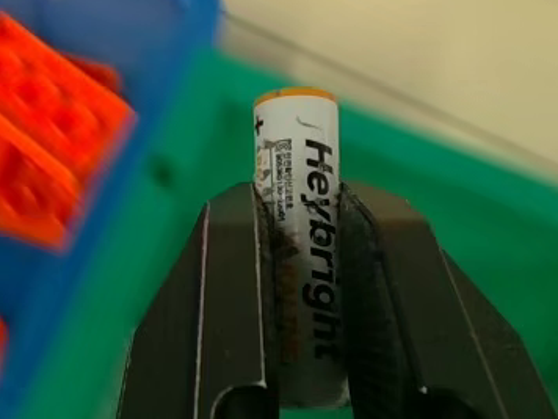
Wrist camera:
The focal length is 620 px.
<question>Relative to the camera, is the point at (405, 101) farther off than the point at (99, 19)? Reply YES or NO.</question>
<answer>YES</answer>
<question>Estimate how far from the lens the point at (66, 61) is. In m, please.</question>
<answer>0.188 m</answer>
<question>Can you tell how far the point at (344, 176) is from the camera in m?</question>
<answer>0.150 m</answer>
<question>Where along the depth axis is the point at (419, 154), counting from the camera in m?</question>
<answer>0.147 m</answer>
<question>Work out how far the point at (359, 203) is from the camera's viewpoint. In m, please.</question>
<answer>0.086 m</answer>
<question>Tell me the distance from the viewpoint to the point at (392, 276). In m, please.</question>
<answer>0.070 m</answer>
